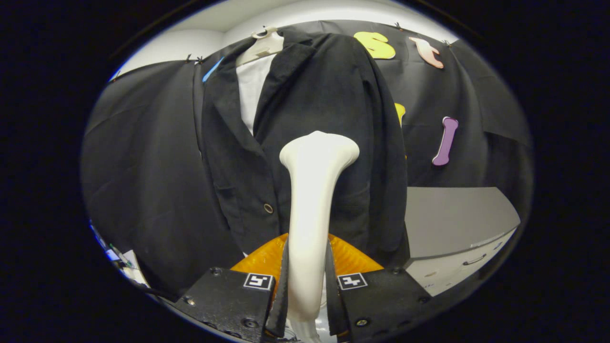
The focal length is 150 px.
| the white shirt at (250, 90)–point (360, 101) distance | 0.205 metres. |
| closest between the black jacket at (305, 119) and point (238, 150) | The black jacket at (305, 119). |
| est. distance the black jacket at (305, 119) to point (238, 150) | 0.145 metres. |
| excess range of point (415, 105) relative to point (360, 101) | 0.302 metres. |
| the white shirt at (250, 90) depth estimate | 0.240 metres. |
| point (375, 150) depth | 0.232 metres. |
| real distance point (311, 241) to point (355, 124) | 0.190 metres. |
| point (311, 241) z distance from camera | 0.108 metres. |
